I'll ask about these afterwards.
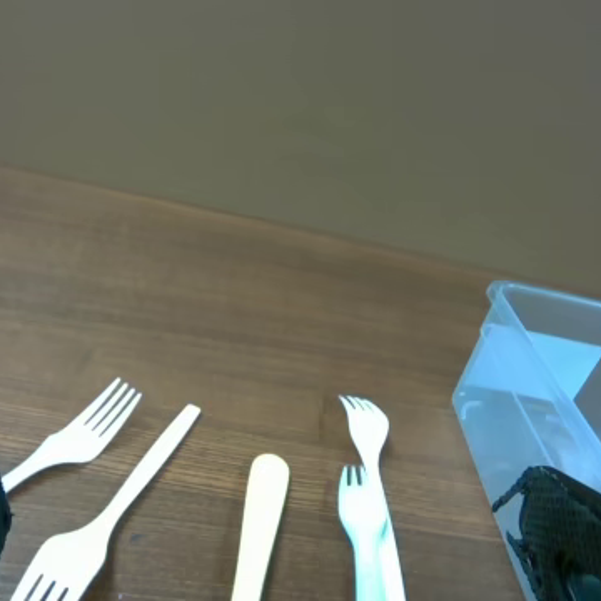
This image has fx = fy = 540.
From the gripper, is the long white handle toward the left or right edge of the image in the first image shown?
left
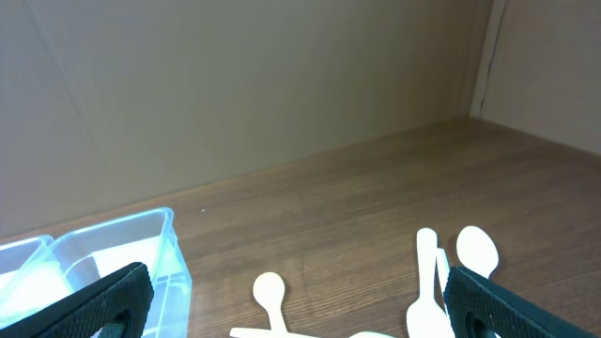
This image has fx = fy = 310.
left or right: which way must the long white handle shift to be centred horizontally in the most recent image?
left
